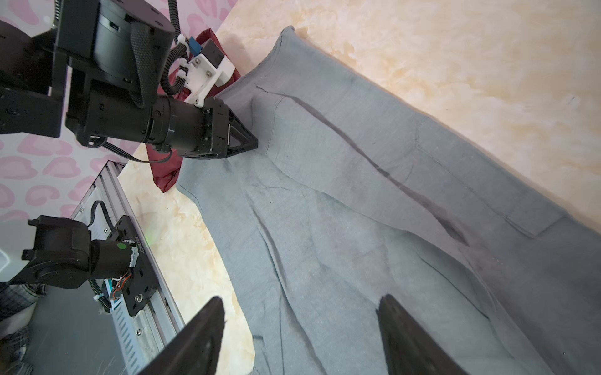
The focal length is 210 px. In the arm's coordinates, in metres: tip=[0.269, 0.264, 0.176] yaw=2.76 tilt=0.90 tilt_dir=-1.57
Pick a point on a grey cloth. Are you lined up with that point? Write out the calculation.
Grey cloth: at (364, 207)
Where the gripper would land if lowered vertically: (359, 284)
Offset right in the picture ≈ 0.014 m
Offset up in the picture ≈ 0.080 m
Picture right, in the arm's axes = (cos(yaw), sin(yaw)) = (cos(2.76), sin(2.76)) = (-0.928, 0.372)
Picture up, in the arm's axes = (-sin(yaw), cos(yaw)) = (-0.372, -0.928)
Move = offset right × picture right + offset up × picture up = 0.014 × (-0.928, 0.372) + 0.080 × (-0.372, -0.928) = (-0.043, -0.069) m
New position = tip + move = (0.269, 0.264) + (-0.043, -0.069) = (0.226, 0.195) m
Length of the move = √((-0.043)² + (-0.069)²) = 0.081 m
Lined up (within 0.02 m)? 0.081 ≥ 0.02, so no
